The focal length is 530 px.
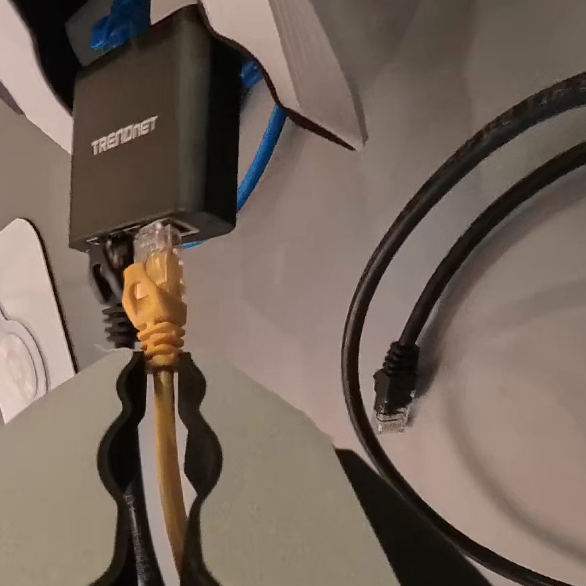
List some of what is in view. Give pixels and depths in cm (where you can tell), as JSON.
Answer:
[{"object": "yellow plug", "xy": [154, 270], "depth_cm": 13.2}, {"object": "yellow cord", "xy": [168, 459]}]

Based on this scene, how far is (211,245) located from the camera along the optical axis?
284 mm

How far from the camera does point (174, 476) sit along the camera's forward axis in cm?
12.0

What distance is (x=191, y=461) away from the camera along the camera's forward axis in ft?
0.316

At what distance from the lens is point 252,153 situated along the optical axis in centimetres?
26.2
